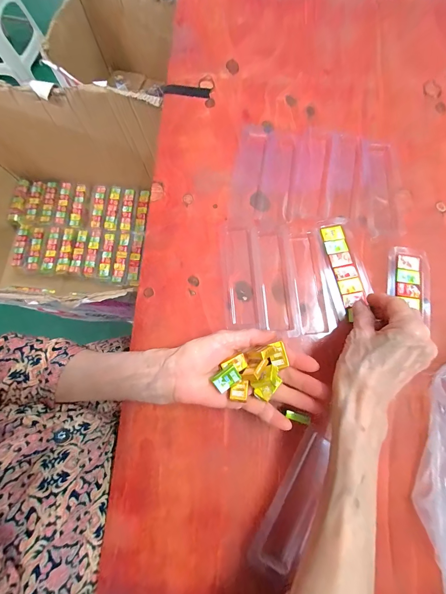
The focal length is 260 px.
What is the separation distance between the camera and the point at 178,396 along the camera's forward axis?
25.0 cm

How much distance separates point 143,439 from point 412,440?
0.943 feet

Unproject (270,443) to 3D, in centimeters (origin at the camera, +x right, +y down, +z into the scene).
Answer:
(5.0, 15.4, 27.4)

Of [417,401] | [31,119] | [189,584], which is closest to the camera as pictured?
[189,584]

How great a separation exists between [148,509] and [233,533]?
87 millimetres

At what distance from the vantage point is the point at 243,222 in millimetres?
338

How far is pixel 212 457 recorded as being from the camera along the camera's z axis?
276 mm

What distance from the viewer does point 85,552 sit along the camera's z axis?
0.843 ft

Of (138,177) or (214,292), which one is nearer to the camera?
(214,292)

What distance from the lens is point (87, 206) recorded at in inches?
28.48

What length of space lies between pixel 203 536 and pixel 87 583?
124 millimetres

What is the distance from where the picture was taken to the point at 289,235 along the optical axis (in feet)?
1.078

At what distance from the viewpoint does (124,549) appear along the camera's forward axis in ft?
0.840

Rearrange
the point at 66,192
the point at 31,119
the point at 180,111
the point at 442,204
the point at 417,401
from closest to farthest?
the point at 417,401 → the point at 442,204 → the point at 180,111 → the point at 31,119 → the point at 66,192

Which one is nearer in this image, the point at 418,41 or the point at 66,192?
the point at 418,41

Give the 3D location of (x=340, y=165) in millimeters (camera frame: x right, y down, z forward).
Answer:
(160, -180, 356)

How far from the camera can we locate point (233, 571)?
24.9 cm

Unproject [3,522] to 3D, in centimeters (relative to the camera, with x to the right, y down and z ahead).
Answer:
(-19.6, 20.1, 23.1)

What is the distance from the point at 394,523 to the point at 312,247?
0.986 ft

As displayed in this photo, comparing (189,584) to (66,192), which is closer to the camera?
(189,584)

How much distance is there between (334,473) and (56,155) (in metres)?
0.859

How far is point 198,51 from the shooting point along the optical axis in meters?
0.405

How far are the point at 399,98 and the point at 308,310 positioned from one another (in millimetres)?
359
